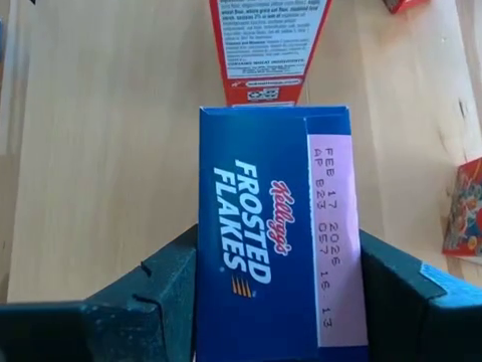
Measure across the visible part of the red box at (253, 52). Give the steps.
True span ~ 4.2 cm
Endpoints: (217, 52), (314, 52)
Span in pixels = 314 - 217 = 97 px
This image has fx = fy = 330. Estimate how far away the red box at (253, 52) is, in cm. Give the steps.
Distance from the camera = focal length * true span / span in pixels = 330 * 4.2 / 97 = 14.3 cm
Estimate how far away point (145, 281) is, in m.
0.066
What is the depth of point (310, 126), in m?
0.089
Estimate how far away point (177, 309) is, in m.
0.069
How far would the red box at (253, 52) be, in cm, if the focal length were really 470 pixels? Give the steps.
Distance from the camera = focal length * true span / span in pixels = 470 * 4.2 / 97 = 20.4 cm
